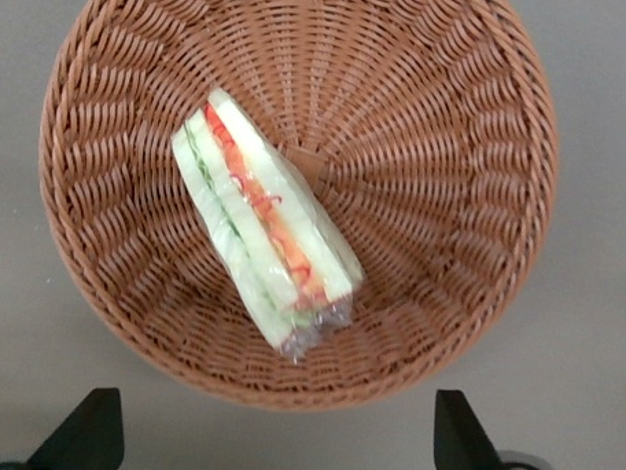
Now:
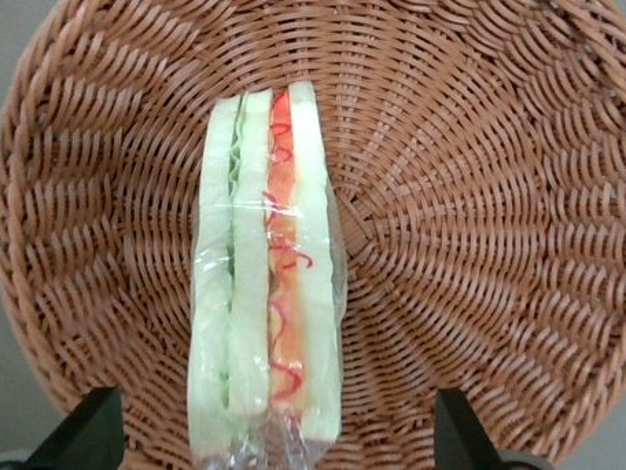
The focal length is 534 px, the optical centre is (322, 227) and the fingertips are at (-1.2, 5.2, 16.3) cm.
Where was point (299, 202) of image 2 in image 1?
[252, 167]
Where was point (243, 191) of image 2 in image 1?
[217, 182]
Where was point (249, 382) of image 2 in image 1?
[279, 287]
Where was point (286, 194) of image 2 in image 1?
[242, 167]
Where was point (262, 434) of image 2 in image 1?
[304, 310]
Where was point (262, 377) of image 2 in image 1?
[285, 279]
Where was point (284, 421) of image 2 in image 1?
[313, 298]
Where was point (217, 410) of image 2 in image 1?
[271, 313]
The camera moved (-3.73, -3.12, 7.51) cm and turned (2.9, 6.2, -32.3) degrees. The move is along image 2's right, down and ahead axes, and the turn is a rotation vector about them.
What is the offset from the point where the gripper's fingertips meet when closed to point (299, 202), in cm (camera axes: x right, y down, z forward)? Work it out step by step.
Match in image 1: (252, 167)
Lens distortion: small
Without the rotation = (252, 167) rotated by (-2.9, -6.2, 32.3) degrees = (232, 148)
Parallax in x = 232 - 299 = -67 px
Pixels from centre = 232 - 322 = -90 px
Depth = (focal length * move right - pixels from centre * move ahead) / parallax = (534 * (-3.73) - (-90) * 7.51) / (-67) = (-1991.82 - (-675.9)) / (-67) = -1315.92 / (-67) = 19.6 cm
Right of the camera = (x - centre x) * depth / focal length = (299 - 322) * 19.6 / 534 = -0.8 cm
Down from the camera = (y - centre y) * depth / focal length = (202 - 227) * 19.6 / 534 = -0.9 cm
From the fingertips = (right, down, depth) - fingertips = (-0.8, -0.9, 19.6) - (-1.2, 5.2, 16.3) = (0.4, -6.1, 3.3) cm
Would the fingertips close on that exact spot? no
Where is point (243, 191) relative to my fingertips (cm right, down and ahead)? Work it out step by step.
Match in image 1: (217, 182)
Lens distortion: small
Without the rotation = (217, 182) rotated by (-2.9, -6.2, 32.3) degrees = (193, 141)
Parallax in x = 193 - 243 = -50 px
Pixels from centre = 193 - 322 = -129 px
Depth = (focal length * move right - pixels from centre * move ahead) / parallax = (534 * (-3.73) - (-129) * 7.51) / (-50) = (-1991.82 - (-968.79)) / (-50) = -1023.03 / (-50) = 20.5 cm
Right of the camera = (x - centre x) * depth / focal length = (243 - 322) * 20.5 / 534 = -3.0 cm
Down from the camera = (y - centre y) * depth / focal length = (191 - 227) * 20.5 / 534 = -1.4 cm
From the fingertips = (right, down, depth) - fingertips = (-3.0, -1.4, 20.5) - (-1.2, 5.2, 16.3) = (-1.8, -6.6, 4.2) cm
Would the fingertips close on that exact spot? no
